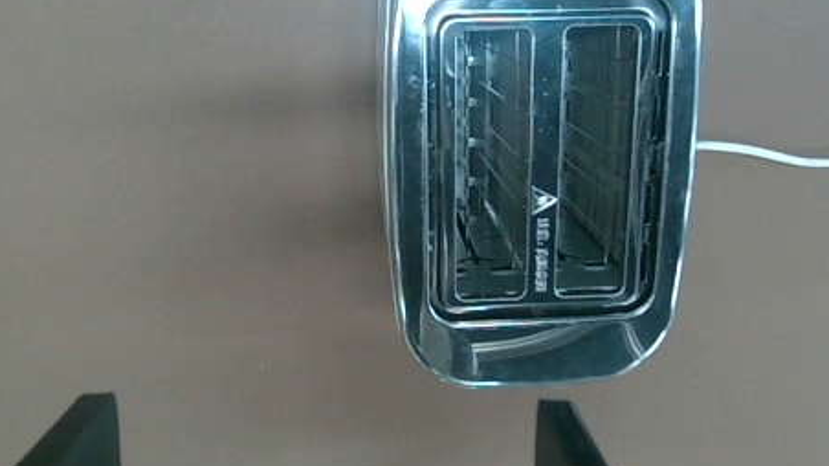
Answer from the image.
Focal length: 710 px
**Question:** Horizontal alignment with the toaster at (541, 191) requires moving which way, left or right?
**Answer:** right

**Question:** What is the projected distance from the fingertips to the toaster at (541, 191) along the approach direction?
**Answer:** 196 millimeters

